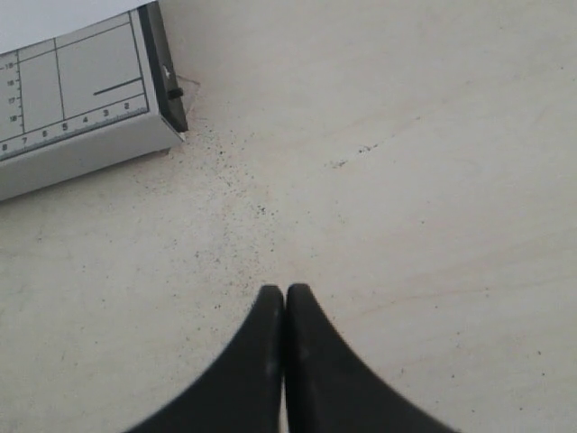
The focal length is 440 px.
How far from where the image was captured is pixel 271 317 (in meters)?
0.096

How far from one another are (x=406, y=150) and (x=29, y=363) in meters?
0.206

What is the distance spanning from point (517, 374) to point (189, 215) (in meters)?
0.159

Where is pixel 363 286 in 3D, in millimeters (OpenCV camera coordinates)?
(34, 39, 197)

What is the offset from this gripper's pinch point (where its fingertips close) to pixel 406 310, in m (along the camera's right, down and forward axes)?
(0.052, 0.017, 0.071)

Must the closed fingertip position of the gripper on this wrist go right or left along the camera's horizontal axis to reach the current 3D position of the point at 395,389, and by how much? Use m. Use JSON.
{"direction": "right", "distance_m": 0.045}

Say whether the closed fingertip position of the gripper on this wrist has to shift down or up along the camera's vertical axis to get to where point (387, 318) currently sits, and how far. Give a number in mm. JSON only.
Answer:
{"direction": "down", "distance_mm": 20}

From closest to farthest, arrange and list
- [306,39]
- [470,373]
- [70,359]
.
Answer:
1. [470,373]
2. [70,359]
3. [306,39]

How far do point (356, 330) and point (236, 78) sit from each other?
0.142 meters

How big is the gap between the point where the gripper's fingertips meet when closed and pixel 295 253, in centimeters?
8.6

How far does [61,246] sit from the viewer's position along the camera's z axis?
228mm

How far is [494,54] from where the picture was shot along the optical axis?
216mm

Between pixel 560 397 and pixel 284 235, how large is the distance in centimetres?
12.7

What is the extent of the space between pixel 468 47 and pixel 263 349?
0.194m

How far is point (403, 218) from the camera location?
20.2cm

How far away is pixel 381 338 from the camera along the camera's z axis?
0.622ft

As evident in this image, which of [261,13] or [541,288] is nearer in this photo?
[541,288]

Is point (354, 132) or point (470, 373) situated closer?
point (470, 373)

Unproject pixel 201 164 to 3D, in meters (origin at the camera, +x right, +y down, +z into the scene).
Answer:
(-0.044, -0.017, 0.227)

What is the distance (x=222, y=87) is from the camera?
0.238 meters

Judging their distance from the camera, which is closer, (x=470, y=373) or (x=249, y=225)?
(x=470, y=373)

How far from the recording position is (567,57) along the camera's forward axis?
0.688ft

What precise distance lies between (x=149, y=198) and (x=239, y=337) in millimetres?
154

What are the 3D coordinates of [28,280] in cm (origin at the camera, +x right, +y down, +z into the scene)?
(-13.0, 4.2, 22.6)

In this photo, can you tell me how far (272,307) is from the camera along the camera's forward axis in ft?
0.330

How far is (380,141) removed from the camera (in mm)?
214

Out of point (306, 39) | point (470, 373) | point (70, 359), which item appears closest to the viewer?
point (470, 373)
